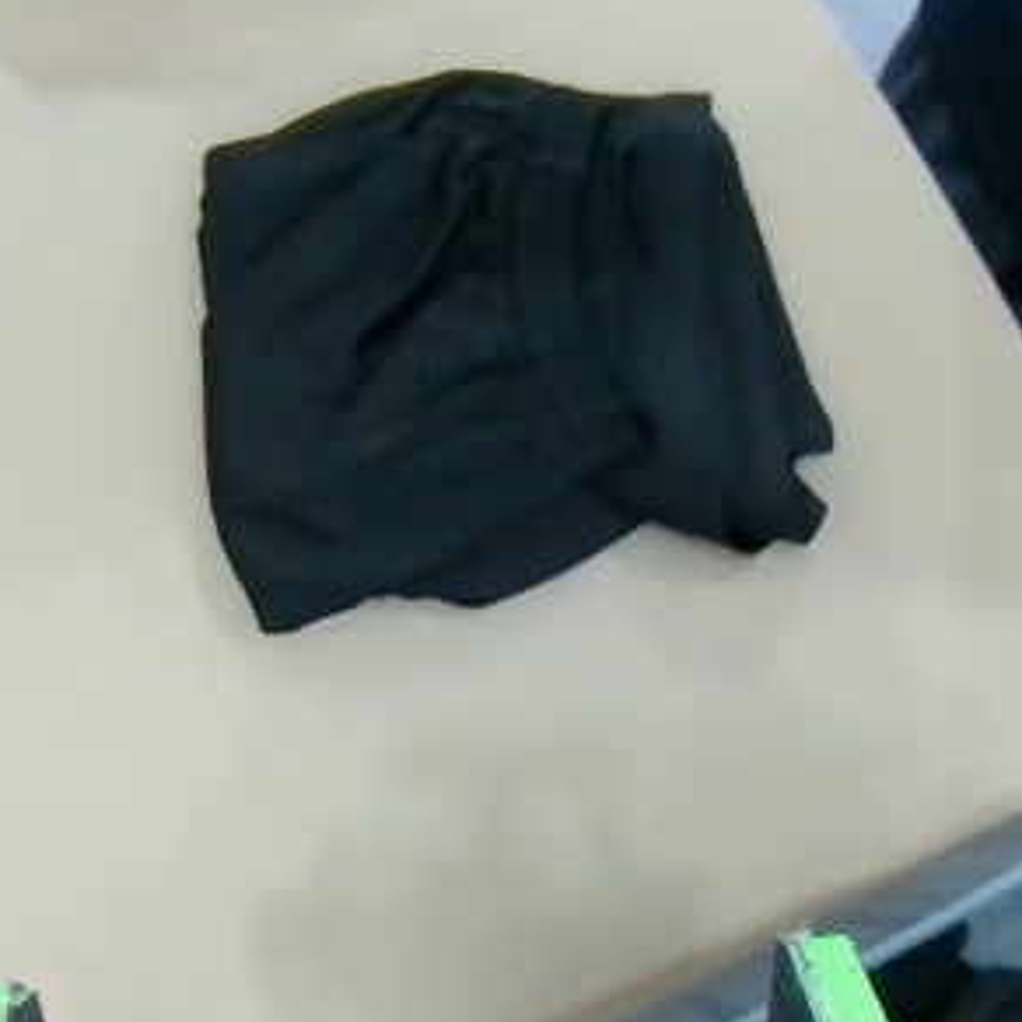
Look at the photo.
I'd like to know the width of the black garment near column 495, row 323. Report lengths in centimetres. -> 24.0
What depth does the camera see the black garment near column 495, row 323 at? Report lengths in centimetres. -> 48.5
